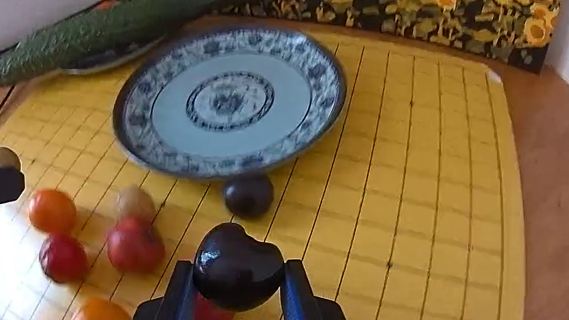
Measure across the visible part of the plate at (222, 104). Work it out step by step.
True span ≈ 17.3 cm
Edges: (113, 124), (344, 80)
Apparent span = √((344 - 113)² + (124 - 80)²) = 235 px
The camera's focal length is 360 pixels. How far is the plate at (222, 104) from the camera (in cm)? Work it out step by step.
Depth = focal length × true span / apparent span = 360 × 17.3 / 235 = 26.5 cm
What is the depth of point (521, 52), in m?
0.26
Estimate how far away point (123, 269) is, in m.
0.18
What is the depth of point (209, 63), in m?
0.30
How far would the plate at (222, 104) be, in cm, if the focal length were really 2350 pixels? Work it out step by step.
Depth = focal length × true span / apparent span = 2350 × 17.3 / 235 = 173.0 cm
